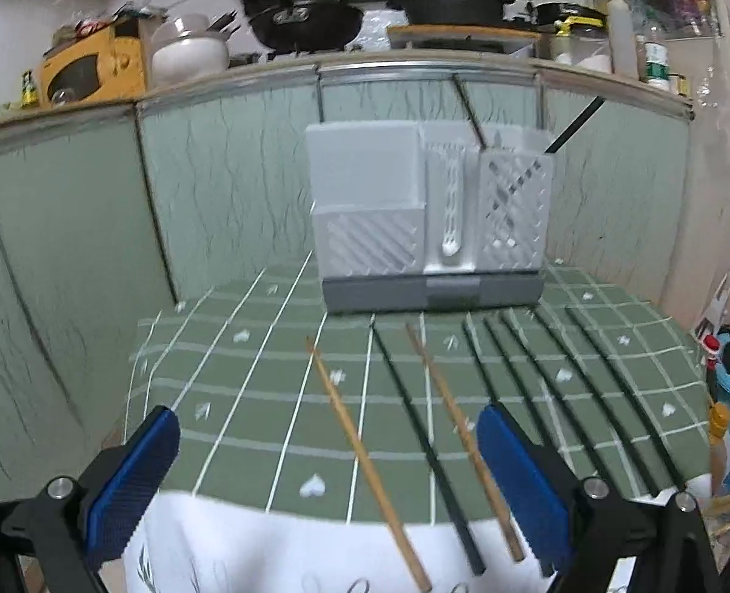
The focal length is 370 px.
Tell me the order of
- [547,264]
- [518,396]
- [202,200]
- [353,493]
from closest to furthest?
1. [353,493]
2. [518,396]
3. [547,264]
4. [202,200]

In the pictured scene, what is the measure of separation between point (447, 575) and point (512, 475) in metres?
0.116

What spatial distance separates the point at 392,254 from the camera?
0.353 m

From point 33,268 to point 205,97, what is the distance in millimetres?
500

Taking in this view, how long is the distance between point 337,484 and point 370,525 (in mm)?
36

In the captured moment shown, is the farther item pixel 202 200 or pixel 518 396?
pixel 202 200

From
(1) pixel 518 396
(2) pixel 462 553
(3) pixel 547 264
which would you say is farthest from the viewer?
(3) pixel 547 264

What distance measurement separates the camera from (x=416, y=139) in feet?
1.026

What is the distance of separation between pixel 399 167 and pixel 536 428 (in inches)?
9.69

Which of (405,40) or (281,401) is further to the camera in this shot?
(405,40)

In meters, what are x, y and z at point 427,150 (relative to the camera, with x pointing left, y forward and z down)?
(-0.058, 0.313, -0.130)

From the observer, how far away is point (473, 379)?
0.934 ft

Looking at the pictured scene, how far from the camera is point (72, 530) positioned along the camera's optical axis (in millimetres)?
46

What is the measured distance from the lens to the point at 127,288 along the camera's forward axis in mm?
731

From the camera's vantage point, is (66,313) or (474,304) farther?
(66,313)

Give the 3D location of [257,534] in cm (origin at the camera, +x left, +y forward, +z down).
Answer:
(5.7, 17.1, 13.3)

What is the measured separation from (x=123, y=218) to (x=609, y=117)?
3.593 feet

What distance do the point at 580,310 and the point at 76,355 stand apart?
83.6cm

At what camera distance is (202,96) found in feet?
2.205

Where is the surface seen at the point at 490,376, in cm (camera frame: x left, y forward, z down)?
(-10.3, 28.6, 6.4)

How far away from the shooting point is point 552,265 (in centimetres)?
48.4

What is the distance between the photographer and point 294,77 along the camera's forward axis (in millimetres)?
650

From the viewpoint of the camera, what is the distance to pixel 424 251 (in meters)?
0.360
